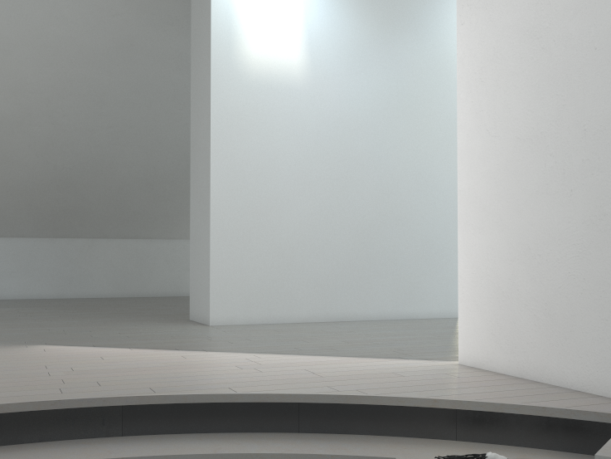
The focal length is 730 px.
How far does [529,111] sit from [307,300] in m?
3.62

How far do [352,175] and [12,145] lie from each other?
472 centimetres

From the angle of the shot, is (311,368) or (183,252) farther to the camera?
(183,252)

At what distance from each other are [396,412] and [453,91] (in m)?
5.13

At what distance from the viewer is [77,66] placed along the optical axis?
8.56 metres

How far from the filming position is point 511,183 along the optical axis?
12.7 feet

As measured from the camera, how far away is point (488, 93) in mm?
4057

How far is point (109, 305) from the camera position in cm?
942

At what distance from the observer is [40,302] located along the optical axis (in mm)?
9887

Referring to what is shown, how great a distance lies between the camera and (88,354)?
4.57m

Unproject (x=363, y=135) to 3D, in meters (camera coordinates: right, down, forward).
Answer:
(0.57, -0.92, 7.27)

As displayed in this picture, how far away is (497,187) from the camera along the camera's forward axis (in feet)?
13.1

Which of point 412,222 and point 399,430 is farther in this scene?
point 412,222

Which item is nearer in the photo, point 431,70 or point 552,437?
point 552,437

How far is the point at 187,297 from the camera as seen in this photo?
37.1 ft

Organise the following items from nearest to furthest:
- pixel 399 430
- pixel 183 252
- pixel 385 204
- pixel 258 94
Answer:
pixel 399 430, pixel 258 94, pixel 385 204, pixel 183 252

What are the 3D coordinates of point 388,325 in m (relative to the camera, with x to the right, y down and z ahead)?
(0.75, 0.87, 6.66)

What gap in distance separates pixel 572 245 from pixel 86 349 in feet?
10.2

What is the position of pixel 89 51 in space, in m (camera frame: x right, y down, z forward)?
(-2.50, -2.06, 8.44)

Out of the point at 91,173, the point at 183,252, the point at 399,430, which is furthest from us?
the point at 183,252

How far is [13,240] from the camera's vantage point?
34.9 feet

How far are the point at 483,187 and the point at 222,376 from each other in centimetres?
174

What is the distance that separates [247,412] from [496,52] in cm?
230
